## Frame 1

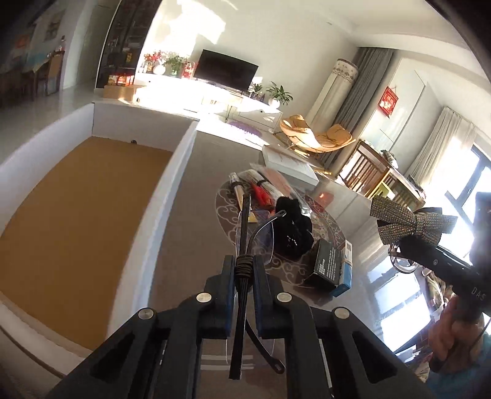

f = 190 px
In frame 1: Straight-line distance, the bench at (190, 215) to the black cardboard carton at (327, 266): 11 inches.
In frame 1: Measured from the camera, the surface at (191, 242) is 12 inches away.
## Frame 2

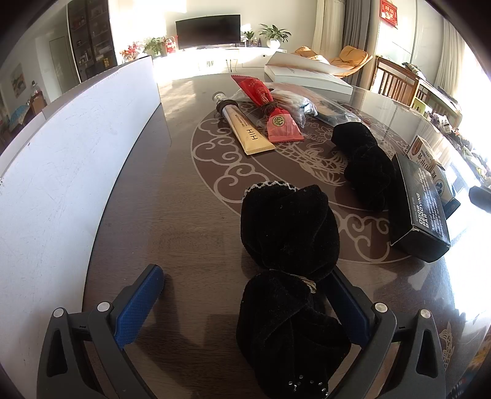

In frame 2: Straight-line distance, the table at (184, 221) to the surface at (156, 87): 12 inches.
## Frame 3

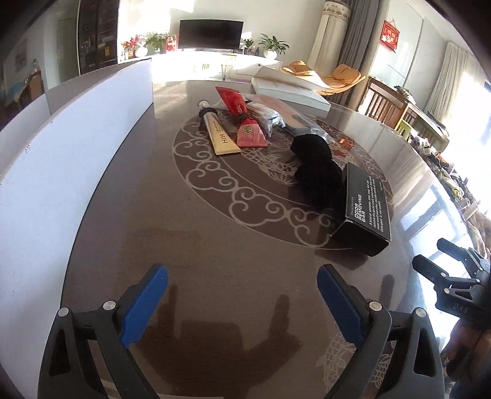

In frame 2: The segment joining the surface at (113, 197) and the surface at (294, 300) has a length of 7 inches.
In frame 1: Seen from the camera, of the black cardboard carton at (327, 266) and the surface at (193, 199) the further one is the surface at (193, 199).
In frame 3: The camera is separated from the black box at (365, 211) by 6 inches.
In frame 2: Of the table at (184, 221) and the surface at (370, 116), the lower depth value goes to the table at (184, 221).
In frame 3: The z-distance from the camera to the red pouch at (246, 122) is 10 inches.
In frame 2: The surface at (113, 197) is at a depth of 7 inches.
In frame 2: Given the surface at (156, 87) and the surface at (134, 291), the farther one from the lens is the surface at (156, 87).
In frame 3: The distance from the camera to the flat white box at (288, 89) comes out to 18 inches.
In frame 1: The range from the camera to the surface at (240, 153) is 25 inches.
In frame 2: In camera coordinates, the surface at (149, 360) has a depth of 3 inches.
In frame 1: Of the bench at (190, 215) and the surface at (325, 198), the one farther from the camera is the surface at (325, 198).
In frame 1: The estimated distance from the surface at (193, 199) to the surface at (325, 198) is 19 inches.
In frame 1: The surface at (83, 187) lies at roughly 11 inches from the camera.
